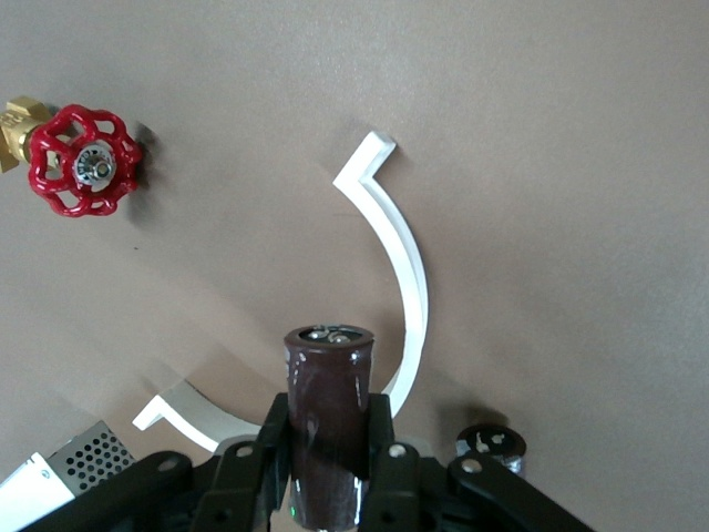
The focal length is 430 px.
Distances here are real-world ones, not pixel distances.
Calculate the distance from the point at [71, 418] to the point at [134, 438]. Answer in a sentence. The point at [71, 418] and the point at [134, 438] are 48 mm apart.
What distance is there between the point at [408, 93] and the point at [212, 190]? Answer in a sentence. distance from the point at [408, 93] to the point at [212, 190] is roughly 105 mm
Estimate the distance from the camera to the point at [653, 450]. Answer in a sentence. The point at [653, 450] sits 191 mm from the camera.
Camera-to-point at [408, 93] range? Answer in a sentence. From the viewpoint of this photo, the point at [408, 93] is 181 mm away.
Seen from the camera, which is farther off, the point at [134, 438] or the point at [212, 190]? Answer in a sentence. When the point at [134, 438] and the point at [212, 190] are compared by camera distance, the farther is the point at [134, 438].
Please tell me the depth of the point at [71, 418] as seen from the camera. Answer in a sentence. The camera depth at the point at [71, 418] is 276 mm.
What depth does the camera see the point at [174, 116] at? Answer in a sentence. Looking through the camera, the point at [174, 116] is about 209 mm away.
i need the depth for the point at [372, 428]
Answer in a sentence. The point at [372, 428] has a depth from the camera of 134 mm.
